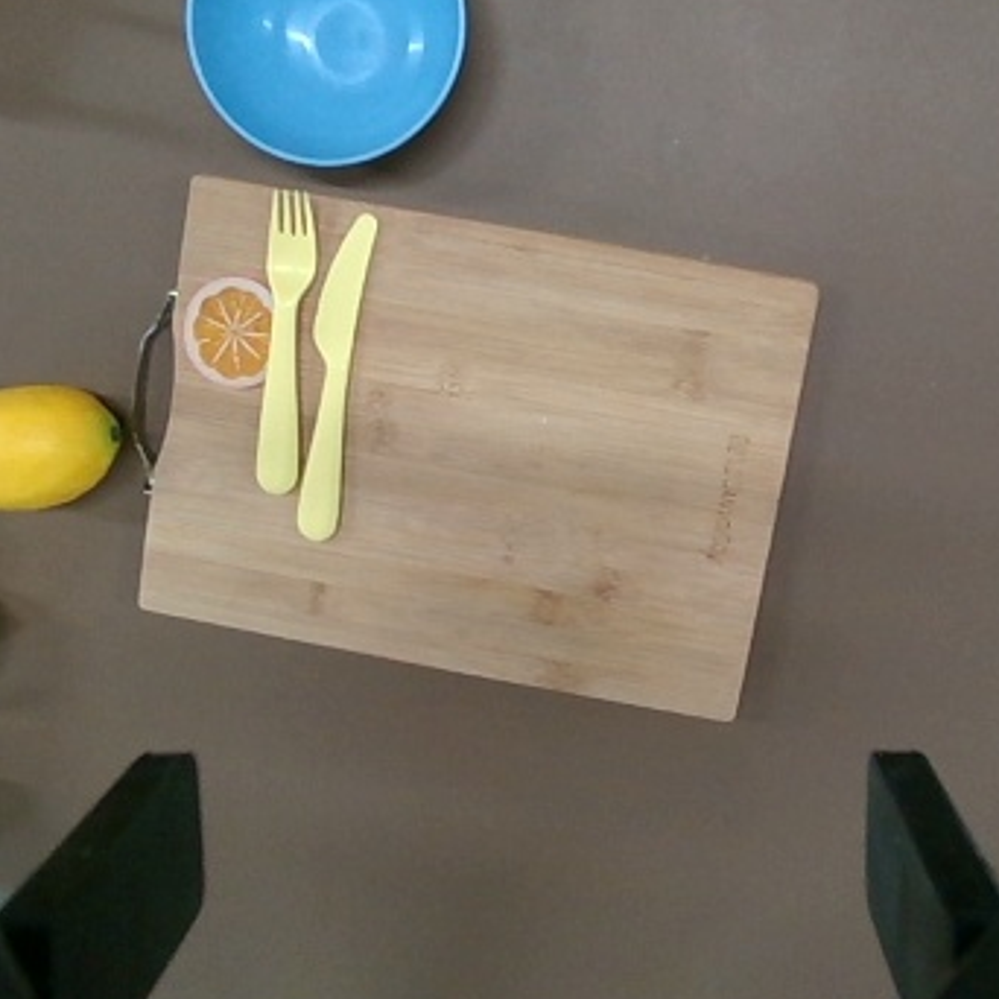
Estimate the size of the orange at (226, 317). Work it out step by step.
True size: about 5.5 cm
Edge pixels: (226, 278), (226, 384)
Size in pixels = 384 - 278 = 106 px
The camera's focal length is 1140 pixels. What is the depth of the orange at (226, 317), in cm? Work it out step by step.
Distance = focal length * true size / size in pixels = 1140 * 5.5 / 106 = 59.2 cm
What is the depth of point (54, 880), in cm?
11.7
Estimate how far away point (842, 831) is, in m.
0.617
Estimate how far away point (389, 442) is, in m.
0.597
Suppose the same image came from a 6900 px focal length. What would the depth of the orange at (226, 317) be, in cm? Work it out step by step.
Distance = focal length * true size / size in pixels = 6900 * 5.5 / 106 = 358.0 cm
